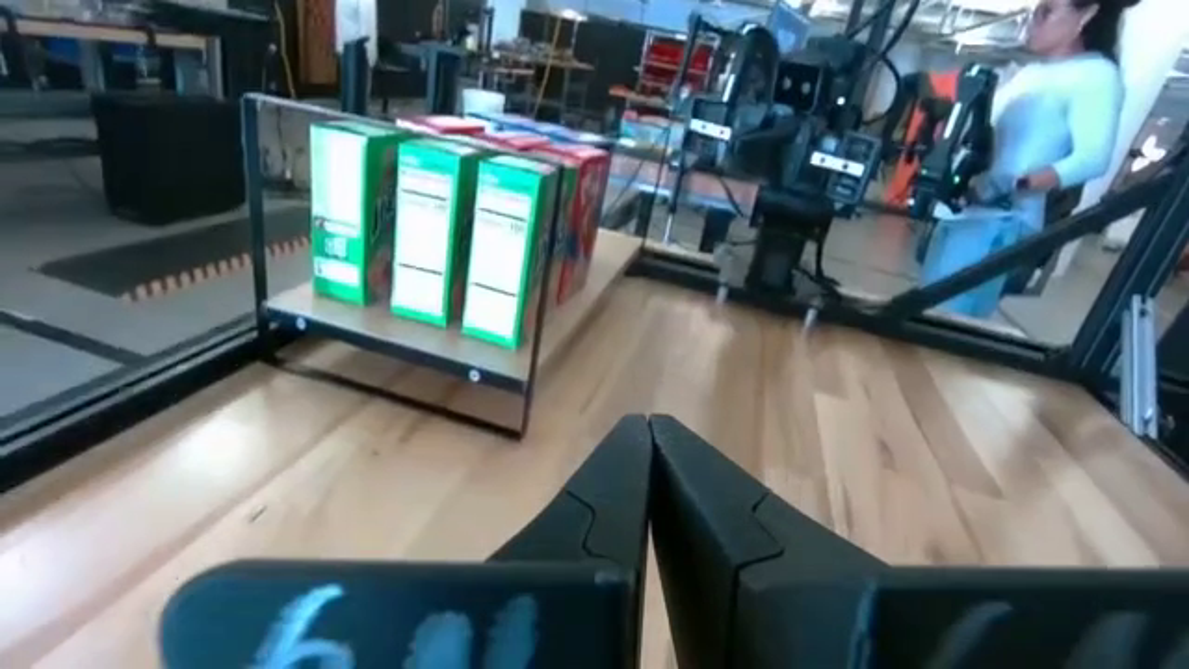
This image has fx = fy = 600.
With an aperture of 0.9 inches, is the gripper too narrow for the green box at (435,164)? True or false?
True
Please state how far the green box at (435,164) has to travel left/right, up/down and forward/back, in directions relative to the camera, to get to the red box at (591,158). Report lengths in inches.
Right 3.8 inches, then up 1.2 inches, then forward 3.7 inches
